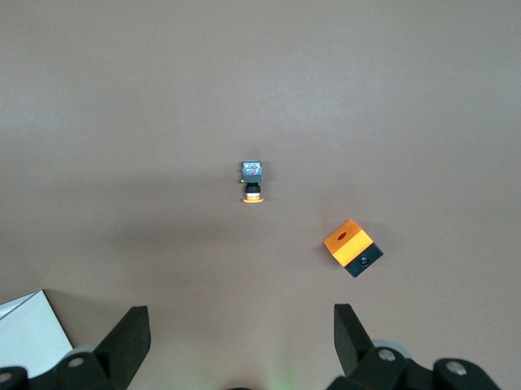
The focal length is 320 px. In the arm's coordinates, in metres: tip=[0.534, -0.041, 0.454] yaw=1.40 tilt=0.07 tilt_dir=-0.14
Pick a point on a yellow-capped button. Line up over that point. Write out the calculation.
Yellow-capped button: pixel (253, 183)
Where the gripper would land: (253, 186)
Offset right in the image ~ 0.000 m
Offset up in the image ~ 0.005 m
Image right, in the arm's axes = (cos(yaw), sin(yaw)) = (cos(1.40), sin(1.40)) = (0.170, 0.985)
Image up, in the arm's axes = (-sin(yaw), cos(yaw)) = (-0.985, 0.170)
Move = offset right * image right + offset up * image up = 0.000 * (0.170, 0.985) + 0.005 * (-0.985, 0.170) = (-0.005, 0.001) m
Target = tip + move = (0.534, -0.041) + (-0.005, 0.001) = (0.529, -0.040) m
Distance to move = sqrt((-0.005)**2 + 0.001**2) = 0.005 m
Lined up to begin with (within 0.02 m)? 0.005 < 0.02, so yes
